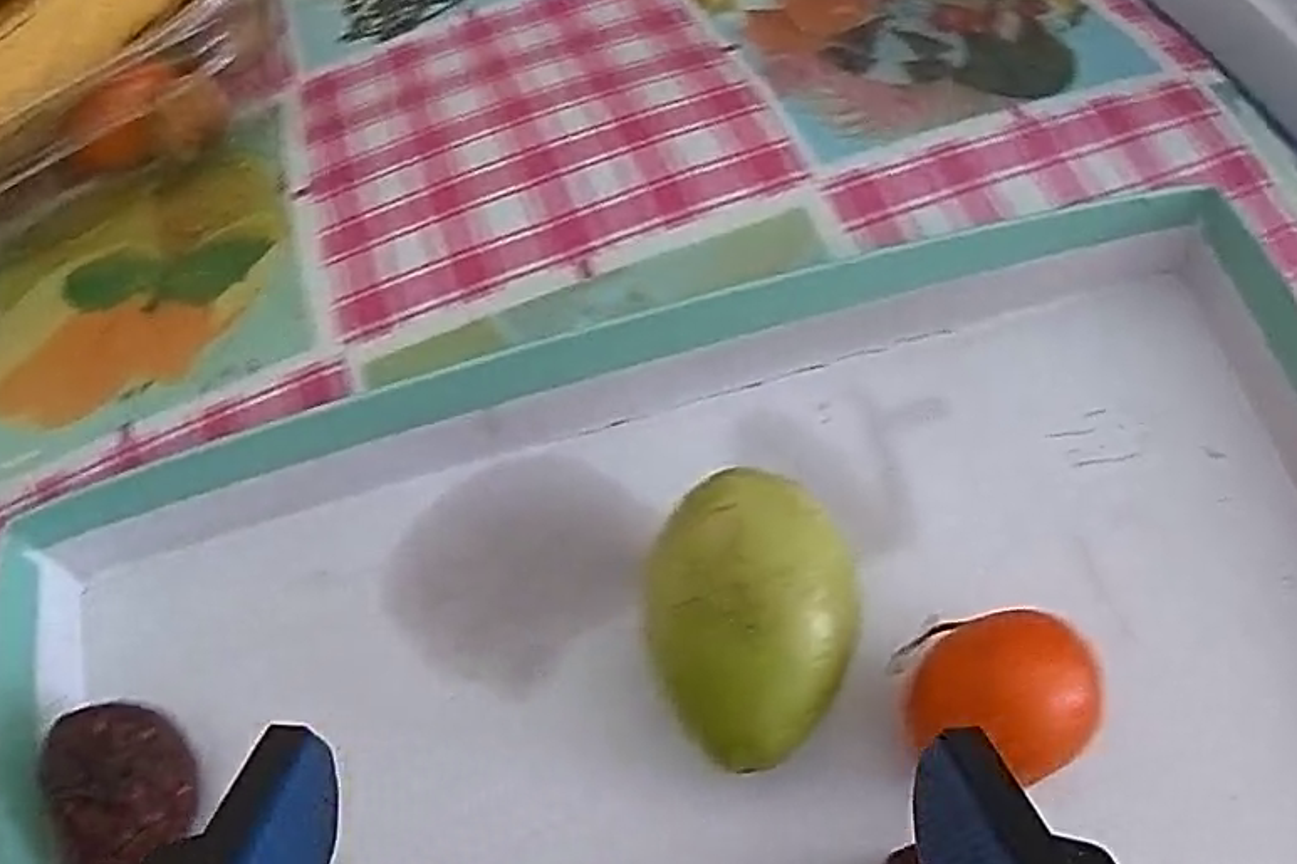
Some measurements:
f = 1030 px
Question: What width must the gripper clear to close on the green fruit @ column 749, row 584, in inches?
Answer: About 1.4 in.

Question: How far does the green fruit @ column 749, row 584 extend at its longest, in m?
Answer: Roughly 0.052 m.

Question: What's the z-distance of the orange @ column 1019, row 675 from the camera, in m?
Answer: I'd estimate 0.159 m.

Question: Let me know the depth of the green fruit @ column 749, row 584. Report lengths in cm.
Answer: It's about 16.8 cm away.

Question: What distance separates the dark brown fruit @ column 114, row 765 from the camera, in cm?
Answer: 17.5 cm or so.

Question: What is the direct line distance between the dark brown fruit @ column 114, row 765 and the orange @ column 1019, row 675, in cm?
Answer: approx 16.4 cm

